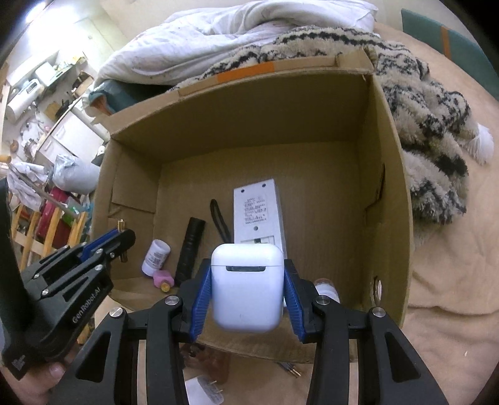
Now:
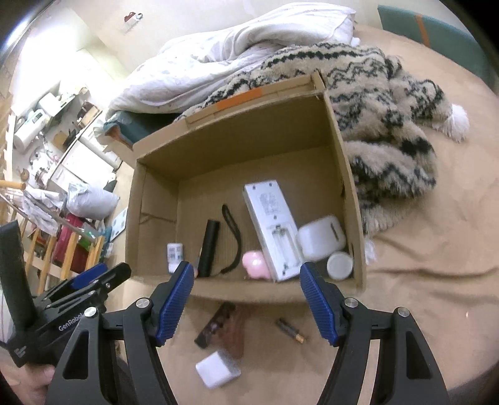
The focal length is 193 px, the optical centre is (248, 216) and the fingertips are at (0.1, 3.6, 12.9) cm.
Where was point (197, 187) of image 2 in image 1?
[184, 173]
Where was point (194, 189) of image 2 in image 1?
[180, 175]
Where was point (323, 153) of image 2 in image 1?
[346, 150]
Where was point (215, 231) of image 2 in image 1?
[197, 233]
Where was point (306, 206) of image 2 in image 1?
[314, 215]
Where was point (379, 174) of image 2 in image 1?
[416, 190]
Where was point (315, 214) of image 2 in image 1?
[323, 226]
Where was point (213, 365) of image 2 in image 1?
[193, 392]
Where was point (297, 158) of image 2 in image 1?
[312, 151]
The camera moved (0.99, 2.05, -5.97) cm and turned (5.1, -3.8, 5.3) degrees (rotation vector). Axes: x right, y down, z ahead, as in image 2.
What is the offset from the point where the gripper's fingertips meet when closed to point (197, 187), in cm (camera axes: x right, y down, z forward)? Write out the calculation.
Match in image 1: (184, 173)
Lens distortion: too large to triangulate
Depth ≈ 32.1 cm
Right of the camera ≈ -8.7 cm
Down from the camera ≈ -4.9 cm
From the fingertips = (right, down, depth) - fingertips = (-8.7, -4.9, 32.1) - (0.1, 3.6, 12.9) = (-8.8, -8.5, 19.2) cm
Would the fingertips close on that exact spot? no
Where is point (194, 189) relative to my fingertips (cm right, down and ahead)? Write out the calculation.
Match in image 1: (180, 175)
Lens distortion: too large to triangulate
Depth ≈ 32.4 cm
Right of the camera ≈ -9.4 cm
Down from the camera ≈ -4.6 cm
From the fingertips = (right, down, depth) - fingertips = (-9.4, -4.6, 32.4) - (0.1, 3.6, 12.9) = (-9.5, -8.2, 19.5) cm
Would the fingertips close on that exact spot? no
